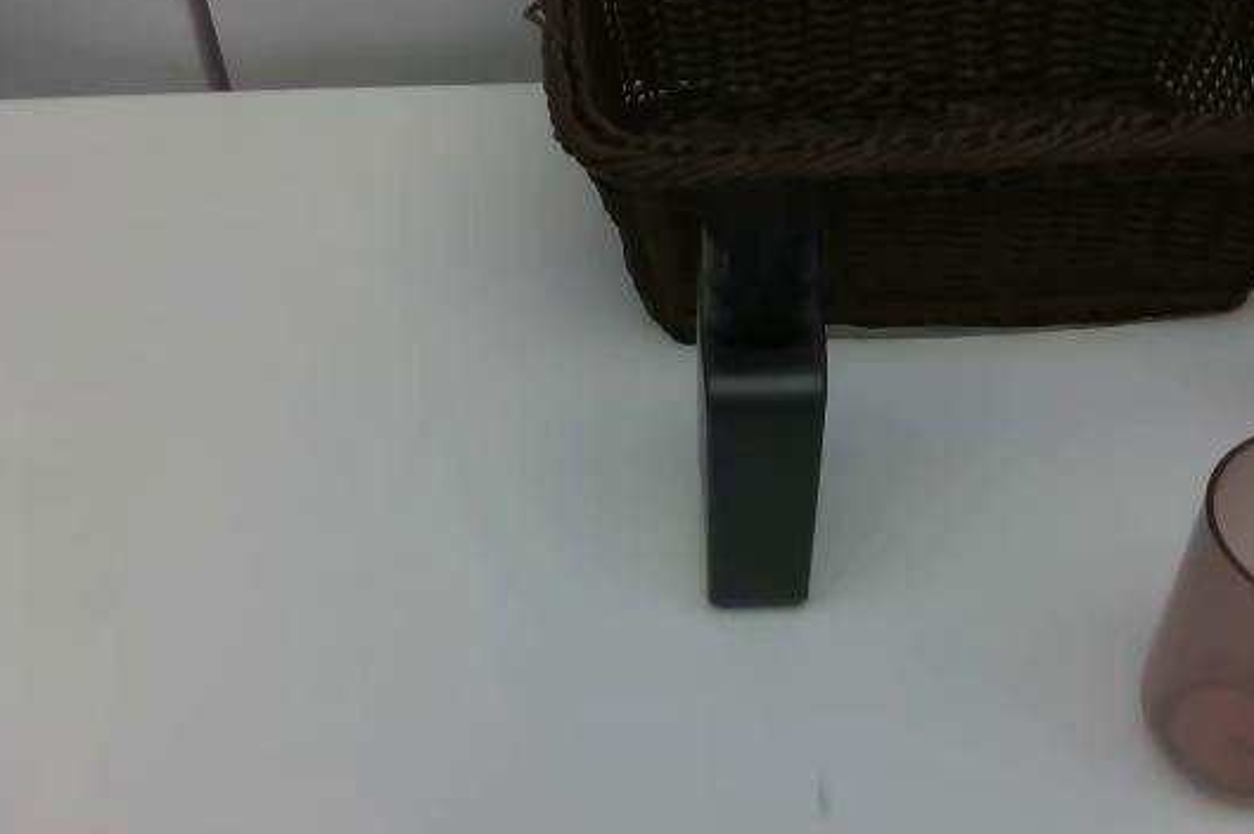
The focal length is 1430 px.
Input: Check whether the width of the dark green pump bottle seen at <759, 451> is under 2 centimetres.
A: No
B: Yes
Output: A: No
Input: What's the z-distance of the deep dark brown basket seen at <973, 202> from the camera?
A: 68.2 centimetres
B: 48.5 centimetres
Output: B: 48.5 centimetres
